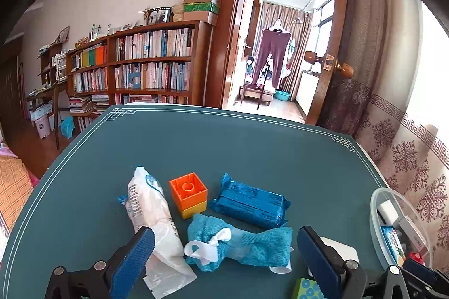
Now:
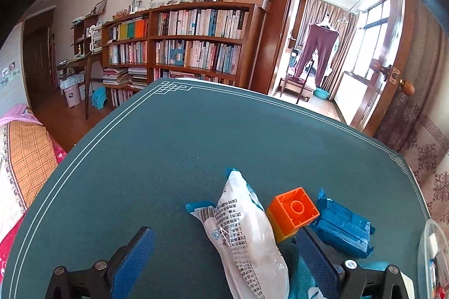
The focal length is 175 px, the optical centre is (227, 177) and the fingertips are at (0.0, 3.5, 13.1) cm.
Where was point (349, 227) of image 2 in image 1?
[254, 202]
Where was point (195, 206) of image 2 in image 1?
[123, 198]
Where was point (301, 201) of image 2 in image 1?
[192, 182]
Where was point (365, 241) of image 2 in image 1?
[275, 213]
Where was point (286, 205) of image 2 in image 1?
[179, 186]
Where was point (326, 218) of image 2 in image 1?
[226, 196]
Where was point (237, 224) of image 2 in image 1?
[136, 200]
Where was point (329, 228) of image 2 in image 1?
[229, 203]
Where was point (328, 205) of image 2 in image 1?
[231, 185]
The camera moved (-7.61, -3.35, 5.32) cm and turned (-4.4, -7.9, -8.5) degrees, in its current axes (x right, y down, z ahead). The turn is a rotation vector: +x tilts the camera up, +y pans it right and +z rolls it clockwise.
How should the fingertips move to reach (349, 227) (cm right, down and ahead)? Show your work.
In image 1: (254, 202)
Lens distortion: too large to triangulate
Depth ≈ 15.0 cm
Right of the camera ≈ 13.3 cm
Down from the camera ≈ 5.5 cm
Offset = (right, down, depth) − fingertips = (13.3, 5.5, 15.0) − (0.0, 3.5, 13.1) = (13.3, 2.0, 1.9) cm
Is that point where the fingertips would close? no
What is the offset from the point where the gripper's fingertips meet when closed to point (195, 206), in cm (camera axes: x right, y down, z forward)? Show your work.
In image 1: (123, 198)
Lens distortion: too large to triangulate
Depth ≈ 16.0 cm
Right of the camera = (x − centre x) × depth / focal length = (195 − 227) × 16.0 / 175 = -2.9 cm
Down from the camera = (y − centre y) × depth / focal length = (206 − 177) × 16.0 / 175 = 2.7 cm
Offset = (right, down, depth) − fingertips = (-2.9, 2.7, 16.0) − (0.0, 3.5, 13.1) = (-2.9, -0.8, 2.9) cm
Is that point where the fingertips would close? no
